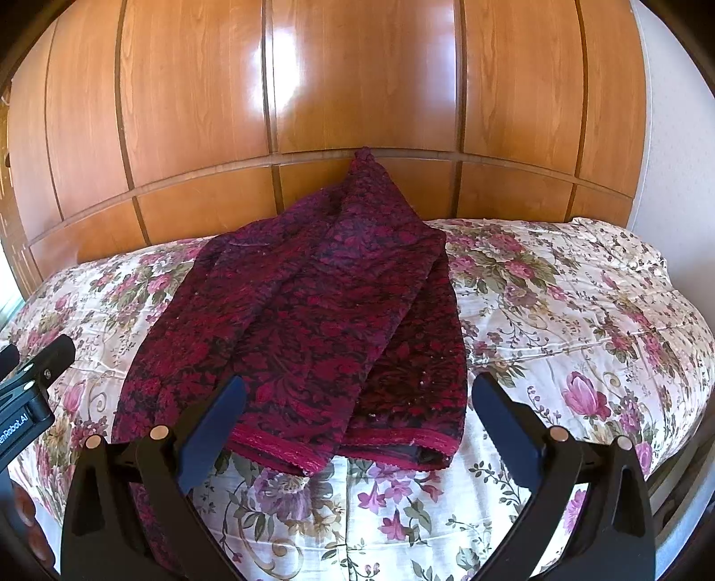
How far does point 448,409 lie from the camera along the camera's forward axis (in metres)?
0.172

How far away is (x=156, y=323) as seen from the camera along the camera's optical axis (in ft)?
0.901

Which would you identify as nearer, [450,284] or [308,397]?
[308,397]

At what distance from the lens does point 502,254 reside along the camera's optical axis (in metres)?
0.438

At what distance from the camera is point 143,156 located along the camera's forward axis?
0.440m

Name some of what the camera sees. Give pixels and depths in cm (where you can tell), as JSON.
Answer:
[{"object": "dark red floral garment", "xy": [322, 322], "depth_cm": 23.2}, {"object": "white wall", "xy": [675, 157]}, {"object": "flowered bedspread", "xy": [581, 322], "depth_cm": 29.1}]

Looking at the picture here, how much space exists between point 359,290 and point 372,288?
15mm

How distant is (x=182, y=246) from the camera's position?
19.19 inches

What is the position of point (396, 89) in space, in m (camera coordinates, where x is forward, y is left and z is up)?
(0.425, -0.076, 0.411)

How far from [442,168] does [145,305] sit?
62.8cm

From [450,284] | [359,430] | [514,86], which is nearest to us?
[359,430]

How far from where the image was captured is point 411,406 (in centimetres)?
17.6

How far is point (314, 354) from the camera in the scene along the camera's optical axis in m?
0.200

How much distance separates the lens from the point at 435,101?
441mm

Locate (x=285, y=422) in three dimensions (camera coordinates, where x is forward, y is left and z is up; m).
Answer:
(0.154, 0.045, -0.077)

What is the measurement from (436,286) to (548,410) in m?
0.193

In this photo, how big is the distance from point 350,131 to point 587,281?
0.539 meters
